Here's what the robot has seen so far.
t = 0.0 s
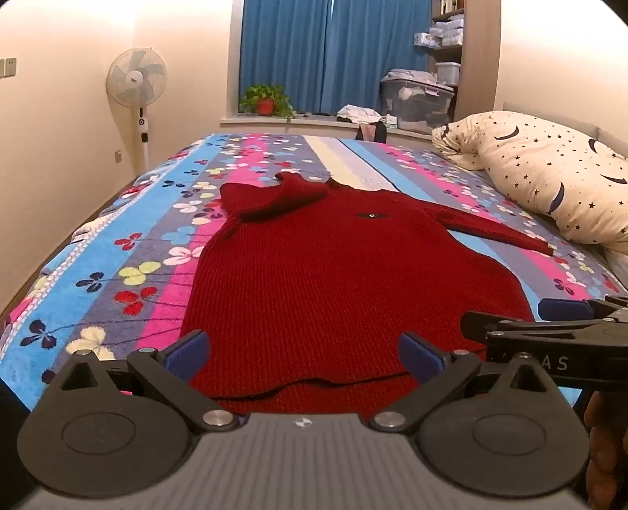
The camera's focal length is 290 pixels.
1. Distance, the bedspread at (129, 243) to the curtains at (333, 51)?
~265.7 centimetres
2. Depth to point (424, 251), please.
~49.9 centimetres
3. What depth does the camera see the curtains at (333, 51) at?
~219.6 centimetres
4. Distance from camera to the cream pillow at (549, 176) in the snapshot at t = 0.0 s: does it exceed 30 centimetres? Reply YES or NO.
YES
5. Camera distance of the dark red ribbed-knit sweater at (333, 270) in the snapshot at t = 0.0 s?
~42.6 centimetres
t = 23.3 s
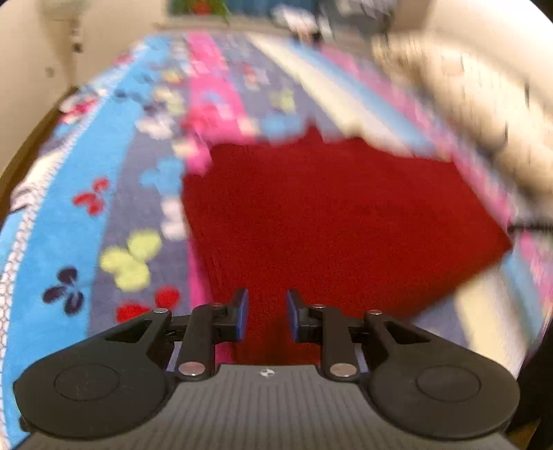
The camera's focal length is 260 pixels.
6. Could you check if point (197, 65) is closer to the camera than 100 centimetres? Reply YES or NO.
YES
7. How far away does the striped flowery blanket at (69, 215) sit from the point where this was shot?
~24.1 centimetres
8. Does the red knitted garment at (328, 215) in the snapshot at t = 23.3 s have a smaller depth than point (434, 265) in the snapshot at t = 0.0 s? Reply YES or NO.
YES
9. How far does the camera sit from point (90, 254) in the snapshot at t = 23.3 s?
~21.9 centimetres
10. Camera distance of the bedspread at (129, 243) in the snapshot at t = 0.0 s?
~46.3 centimetres
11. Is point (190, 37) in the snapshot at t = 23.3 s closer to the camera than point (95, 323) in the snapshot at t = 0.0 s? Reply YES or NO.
NO
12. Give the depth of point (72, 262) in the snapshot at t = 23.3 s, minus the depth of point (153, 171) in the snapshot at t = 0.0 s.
-64.9 centimetres
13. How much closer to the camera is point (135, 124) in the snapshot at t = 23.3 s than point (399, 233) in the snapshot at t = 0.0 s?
16.8 centimetres
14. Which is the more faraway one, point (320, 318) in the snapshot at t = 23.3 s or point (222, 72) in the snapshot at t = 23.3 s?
point (222, 72) in the snapshot at t = 23.3 s
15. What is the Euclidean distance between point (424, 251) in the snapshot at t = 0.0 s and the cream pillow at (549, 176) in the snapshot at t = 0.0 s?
~76.9 centimetres
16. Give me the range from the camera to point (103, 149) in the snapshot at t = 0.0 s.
~151.0 centimetres
